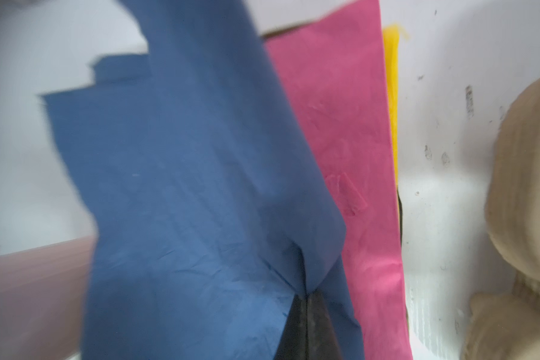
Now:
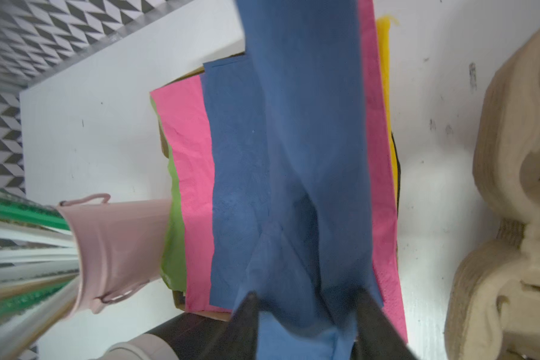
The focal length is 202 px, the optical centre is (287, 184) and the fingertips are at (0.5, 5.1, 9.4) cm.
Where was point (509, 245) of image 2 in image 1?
[535, 311]
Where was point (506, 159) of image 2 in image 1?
out of view
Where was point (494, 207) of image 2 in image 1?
[513, 261]
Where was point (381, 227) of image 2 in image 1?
[385, 284]
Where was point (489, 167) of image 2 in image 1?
[517, 222]
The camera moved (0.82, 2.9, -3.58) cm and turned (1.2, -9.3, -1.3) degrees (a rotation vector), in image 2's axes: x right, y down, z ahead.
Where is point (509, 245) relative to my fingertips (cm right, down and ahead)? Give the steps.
In image 1: (535, 311)
Lens distortion: small
Corrected for the turn = (535, 311) rotated by (-1.2, 9.3, 1.3) degrees = (640, 360)
Disparity in x = 640 - 509 = 131 px
Pixels from centre = 640 - 287 = 353 px
Depth = (focal length × move right - pixels from centre × move ahead) / disparity = (202 × 0.82 - 353 × (-3.58)) / 131 = (165.64 - (-1263.74)) / 131 = 1429.38 / 131 = 10.9 cm
Right of the camera ≈ 12.0 cm
Down from the camera ≈ 3.1 cm
From the fingertips = (right, down, depth) - fingertips = (12.0, 3.1, 10.9) - (0.5, 5.1, 9.4) = (11.5, -2.0, 1.5) cm
Between the fingers? no
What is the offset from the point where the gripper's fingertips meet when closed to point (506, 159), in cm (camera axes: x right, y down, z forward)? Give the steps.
In image 1: out of view, so can't triangulate
Estimated depth ≈ 10.5 cm
Right of the camera = (x - centre x) × depth / focal length = (506 - 287) × 10.5 / 202 = 11.4 cm
Down from the camera = (y - centre y) × depth / focal length = (159 - 184) × 10.5 / 202 = -1.3 cm
From the fingertips = (right, down, depth) - fingertips = (11.4, -1.3, 10.5) - (0.5, 5.1, 9.4) = (10.9, -6.4, 1.1) cm
Between the fingers? no
